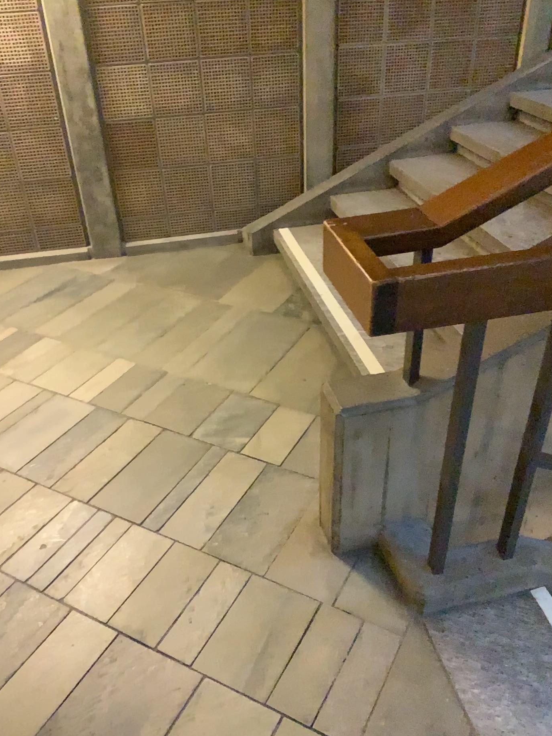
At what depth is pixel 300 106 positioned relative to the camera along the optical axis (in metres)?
3.36

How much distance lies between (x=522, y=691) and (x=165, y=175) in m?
2.86

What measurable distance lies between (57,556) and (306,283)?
1654 millimetres

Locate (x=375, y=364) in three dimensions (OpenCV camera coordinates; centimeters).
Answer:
(34, -1, 219)

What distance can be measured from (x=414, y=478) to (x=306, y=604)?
0.43 m

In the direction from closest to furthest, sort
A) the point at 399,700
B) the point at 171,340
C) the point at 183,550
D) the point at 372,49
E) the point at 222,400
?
the point at 399,700, the point at 183,550, the point at 222,400, the point at 171,340, the point at 372,49

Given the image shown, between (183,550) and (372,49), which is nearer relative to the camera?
(183,550)

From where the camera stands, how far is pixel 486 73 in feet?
11.4

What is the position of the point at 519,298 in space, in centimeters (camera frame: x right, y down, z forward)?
(45, -13, 119)

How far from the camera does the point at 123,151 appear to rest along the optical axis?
3284 millimetres

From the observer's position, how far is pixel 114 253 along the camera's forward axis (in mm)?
3527

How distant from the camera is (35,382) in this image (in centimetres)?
255

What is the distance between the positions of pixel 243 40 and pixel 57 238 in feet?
4.61

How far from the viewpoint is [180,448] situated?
7.18 feet

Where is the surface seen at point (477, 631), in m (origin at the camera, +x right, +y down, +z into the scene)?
(0.49, 0.64, 1.57)

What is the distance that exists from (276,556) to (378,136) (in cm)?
256

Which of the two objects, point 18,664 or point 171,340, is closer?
point 18,664

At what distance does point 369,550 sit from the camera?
5.84 ft

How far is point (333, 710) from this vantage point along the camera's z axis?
55.7 inches

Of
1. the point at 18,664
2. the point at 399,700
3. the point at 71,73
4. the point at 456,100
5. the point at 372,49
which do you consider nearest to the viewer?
the point at 399,700

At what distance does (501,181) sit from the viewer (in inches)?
52.0

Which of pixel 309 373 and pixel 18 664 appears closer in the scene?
pixel 18 664

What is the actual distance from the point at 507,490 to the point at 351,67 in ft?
8.10
